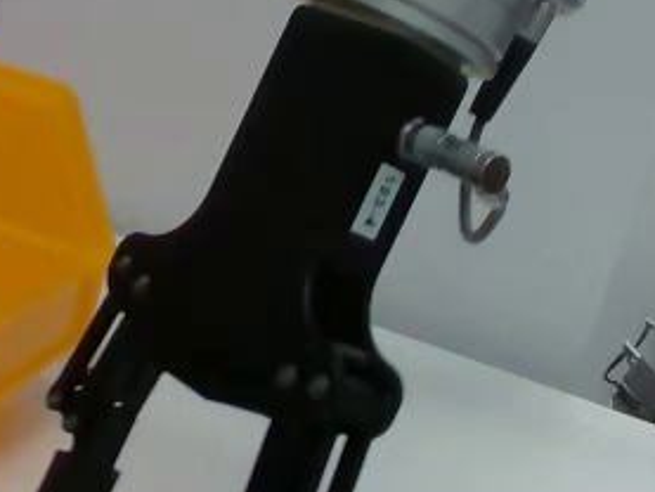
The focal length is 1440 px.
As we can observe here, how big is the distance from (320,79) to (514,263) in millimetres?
520

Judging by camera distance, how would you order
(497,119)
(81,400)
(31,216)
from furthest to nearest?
1. (497,119)
2. (31,216)
3. (81,400)

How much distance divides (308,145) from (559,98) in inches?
20.01

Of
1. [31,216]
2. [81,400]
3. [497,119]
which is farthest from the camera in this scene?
[497,119]

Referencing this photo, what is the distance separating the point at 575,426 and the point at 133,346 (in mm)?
436

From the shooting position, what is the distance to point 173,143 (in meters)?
0.866

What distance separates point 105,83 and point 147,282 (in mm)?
540

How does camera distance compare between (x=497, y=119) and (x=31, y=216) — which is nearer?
(x=31, y=216)

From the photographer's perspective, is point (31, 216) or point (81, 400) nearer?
point (81, 400)

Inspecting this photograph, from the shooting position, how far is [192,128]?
86.3cm

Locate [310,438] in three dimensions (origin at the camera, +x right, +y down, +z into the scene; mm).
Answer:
(-4, 46, 346)

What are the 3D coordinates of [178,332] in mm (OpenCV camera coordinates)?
(-36, 21, 343)

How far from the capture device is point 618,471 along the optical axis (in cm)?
69.6

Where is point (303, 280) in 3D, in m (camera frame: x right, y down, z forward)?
(-0.006, 0.008, 0.338)

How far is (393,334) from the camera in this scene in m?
0.816

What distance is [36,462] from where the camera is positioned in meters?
0.513

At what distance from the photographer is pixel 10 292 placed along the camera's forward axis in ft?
1.828

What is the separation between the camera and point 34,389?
1.901 ft

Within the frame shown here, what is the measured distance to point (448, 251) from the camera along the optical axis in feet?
2.788

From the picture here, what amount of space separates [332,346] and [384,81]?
6.4 centimetres

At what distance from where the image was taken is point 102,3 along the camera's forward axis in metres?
0.859

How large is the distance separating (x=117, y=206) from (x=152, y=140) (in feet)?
0.156
